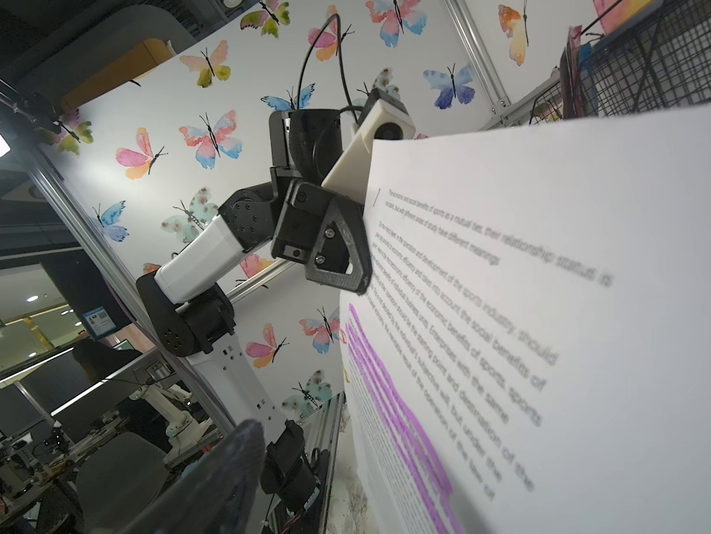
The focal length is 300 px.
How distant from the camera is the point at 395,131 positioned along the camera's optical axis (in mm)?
203

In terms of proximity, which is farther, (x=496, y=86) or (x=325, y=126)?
(x=496, y=86)

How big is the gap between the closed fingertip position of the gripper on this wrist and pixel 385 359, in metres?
0.049

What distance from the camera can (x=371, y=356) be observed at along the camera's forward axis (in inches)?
6.54

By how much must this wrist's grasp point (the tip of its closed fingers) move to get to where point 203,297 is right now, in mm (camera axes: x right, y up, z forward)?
(-238, 8, 385)

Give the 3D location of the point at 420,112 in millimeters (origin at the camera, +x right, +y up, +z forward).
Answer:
(175, 378, 767)

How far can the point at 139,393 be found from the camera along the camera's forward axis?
49.92 inches

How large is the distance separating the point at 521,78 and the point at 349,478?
33.61 inches

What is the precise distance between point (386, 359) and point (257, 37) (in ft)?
2.936

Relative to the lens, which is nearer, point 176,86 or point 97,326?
point 176,86

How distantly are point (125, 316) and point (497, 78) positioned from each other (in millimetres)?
1153

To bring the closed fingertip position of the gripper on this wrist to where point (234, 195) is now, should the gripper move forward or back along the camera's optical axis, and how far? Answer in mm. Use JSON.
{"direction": "forward", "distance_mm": 240}

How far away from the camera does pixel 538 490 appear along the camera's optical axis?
6.0 centimetres

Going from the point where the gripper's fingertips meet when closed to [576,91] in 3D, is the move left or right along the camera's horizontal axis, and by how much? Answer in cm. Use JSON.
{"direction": "right", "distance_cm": 27.5}

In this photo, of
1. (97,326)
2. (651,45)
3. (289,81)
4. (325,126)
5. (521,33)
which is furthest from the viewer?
(97,326)

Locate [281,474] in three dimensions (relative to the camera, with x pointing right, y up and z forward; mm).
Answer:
(-125, -334, 534)

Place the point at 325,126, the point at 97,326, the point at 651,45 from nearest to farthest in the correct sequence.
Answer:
the point at 325,126 → the point at 651,45 → the point at 97,326

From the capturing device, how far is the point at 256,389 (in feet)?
1.743

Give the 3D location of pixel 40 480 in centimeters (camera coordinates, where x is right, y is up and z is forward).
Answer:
(-224.8, -143.3, 239.7)

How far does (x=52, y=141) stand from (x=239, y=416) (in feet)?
2.538

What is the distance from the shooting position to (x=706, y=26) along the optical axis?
0.288 m

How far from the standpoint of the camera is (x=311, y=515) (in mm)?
545

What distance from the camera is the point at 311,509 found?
55.6cm

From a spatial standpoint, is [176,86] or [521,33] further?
[176,86]

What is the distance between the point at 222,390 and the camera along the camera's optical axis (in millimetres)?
492

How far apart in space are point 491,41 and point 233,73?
0.634 meters

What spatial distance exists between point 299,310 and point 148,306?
0.432m
